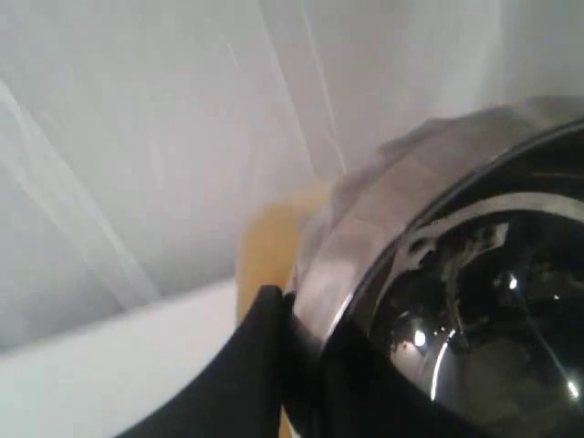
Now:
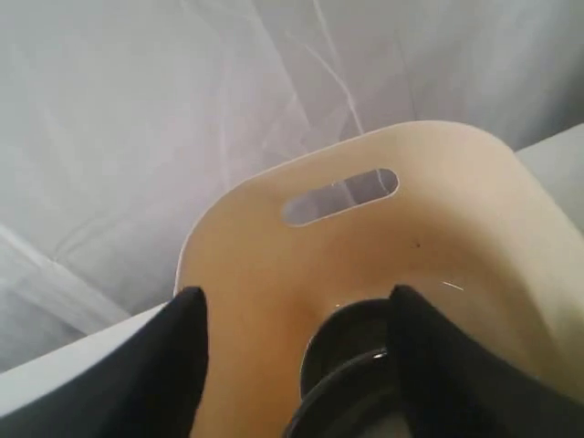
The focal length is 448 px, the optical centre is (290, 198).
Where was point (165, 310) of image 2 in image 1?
on the gripper
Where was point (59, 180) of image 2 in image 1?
[148, 190]
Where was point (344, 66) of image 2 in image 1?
[342, 141]
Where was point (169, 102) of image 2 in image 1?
[229, 149]
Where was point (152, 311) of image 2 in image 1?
[190, 290]
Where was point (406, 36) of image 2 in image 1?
[383, 127]
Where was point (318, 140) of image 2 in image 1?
[320, 185]
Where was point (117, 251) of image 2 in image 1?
[170, 246]
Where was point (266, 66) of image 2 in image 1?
[294, 135]
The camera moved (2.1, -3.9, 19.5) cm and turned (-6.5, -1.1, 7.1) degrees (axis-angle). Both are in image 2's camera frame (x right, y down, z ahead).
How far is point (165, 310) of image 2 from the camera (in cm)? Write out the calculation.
Match in image 1: it moves with the camera, so can't triangulate
Depth ≈ 10.1 cm
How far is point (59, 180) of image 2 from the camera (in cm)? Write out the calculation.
Match in image 1: (148, 190)
Lens distortion: small
Corrected for the turn = (148, 190) rotated by (6.5, 1.1, -7.1) degrees = (153, 156)
Parallax in x = 153 − 59 = 94 px
Pixels from centre = 153 − 290 = -137 px
Depth = (focal length × move right − pixels from centre × move ahead) ÷ parallax = (448 × 2.1 − (-137) × 19.5) ÷ 94 = (940.8 − (-2671.5)) ÷ 94 = 3612.3 ÷ 94 = 38.4 cm
